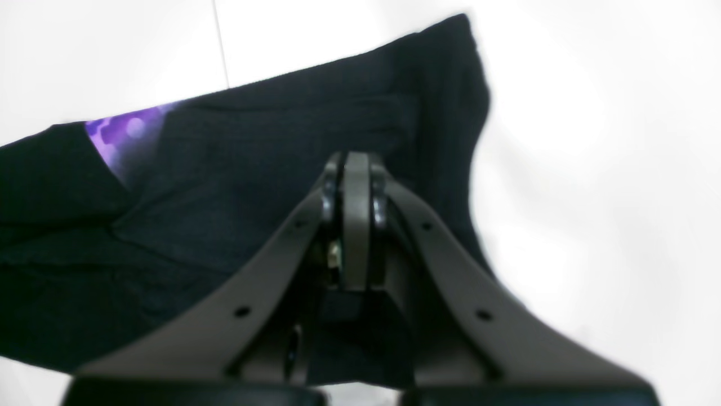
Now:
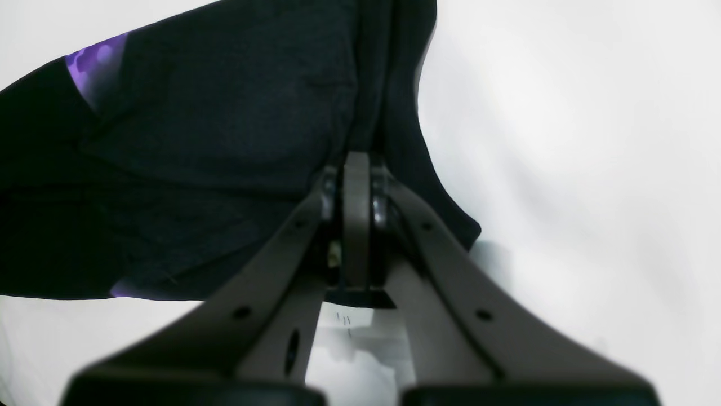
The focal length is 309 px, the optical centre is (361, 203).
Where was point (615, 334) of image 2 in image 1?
out of view
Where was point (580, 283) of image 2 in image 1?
hidden
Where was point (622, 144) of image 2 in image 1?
[583, 235]
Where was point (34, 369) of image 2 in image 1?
out of view
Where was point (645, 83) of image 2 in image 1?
[602, 179]
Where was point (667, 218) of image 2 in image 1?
[626, 302]
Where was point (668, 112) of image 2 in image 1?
[623, 206]
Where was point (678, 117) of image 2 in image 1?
[632, 211]
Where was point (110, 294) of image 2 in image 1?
hidden
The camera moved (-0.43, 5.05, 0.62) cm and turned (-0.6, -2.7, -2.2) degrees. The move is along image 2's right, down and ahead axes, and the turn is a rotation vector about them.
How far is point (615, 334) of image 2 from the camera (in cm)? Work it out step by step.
In image 1: out of view, so can't triangulate
Depth ~ 16.4 cm
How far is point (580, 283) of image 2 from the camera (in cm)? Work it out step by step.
In image 1: hidden, so can't triangulate
Depth ~ 16.5 cm
